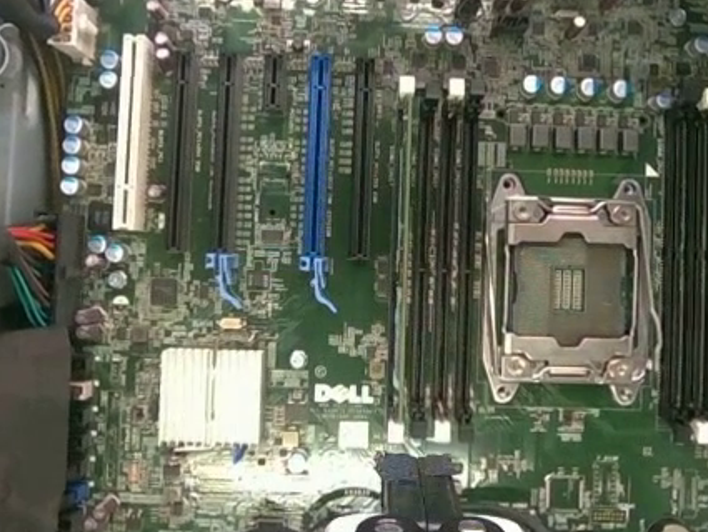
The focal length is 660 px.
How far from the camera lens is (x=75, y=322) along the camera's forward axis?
0.29 meters

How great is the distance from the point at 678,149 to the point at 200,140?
0.727 ft

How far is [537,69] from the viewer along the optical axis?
0.982 ft

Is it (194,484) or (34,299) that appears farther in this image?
(194,484)

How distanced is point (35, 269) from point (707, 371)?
0.983 feet

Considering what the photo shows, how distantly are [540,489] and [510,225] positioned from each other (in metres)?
0.12

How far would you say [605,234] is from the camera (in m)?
0.29

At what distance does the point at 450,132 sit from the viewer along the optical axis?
298mm

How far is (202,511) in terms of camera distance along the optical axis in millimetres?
305

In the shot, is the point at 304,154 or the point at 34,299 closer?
the point at 34,299

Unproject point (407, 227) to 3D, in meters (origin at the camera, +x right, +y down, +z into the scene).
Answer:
(0.025, -0.018, 0.300)

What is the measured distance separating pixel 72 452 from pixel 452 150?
0.22 metres

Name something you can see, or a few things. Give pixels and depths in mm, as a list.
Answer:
- ram [397, 257]: 300 mm
- motherboard [600, 474]: 301 mm
- CPU socket [572, 274]: 298 mm

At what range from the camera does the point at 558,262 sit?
11.71 inches

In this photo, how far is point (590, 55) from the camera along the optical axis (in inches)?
11.75

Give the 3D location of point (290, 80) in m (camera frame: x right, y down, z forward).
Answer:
(-0.029, -0.086, 0.302)

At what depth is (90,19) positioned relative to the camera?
0.29m
